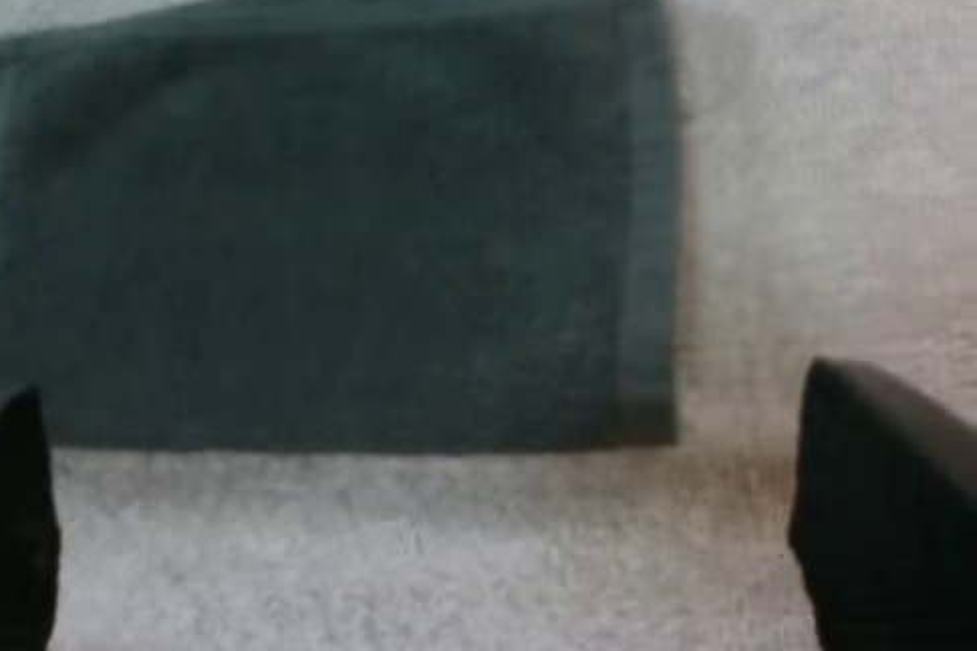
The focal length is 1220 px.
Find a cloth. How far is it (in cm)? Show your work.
Position in the image: (357, 212)
Opposite edges: (207, 5), (207, 446)
Span in the image = 446 - 5 = 441 px
Actual span ~ 14.6 cm
Distance from the camera = focal length * actual span / span in the image = 1220 * 14.6 / 441 = 40.4 cm
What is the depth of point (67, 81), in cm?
42.2
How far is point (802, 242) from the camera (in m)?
0.336
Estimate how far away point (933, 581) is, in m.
0.089
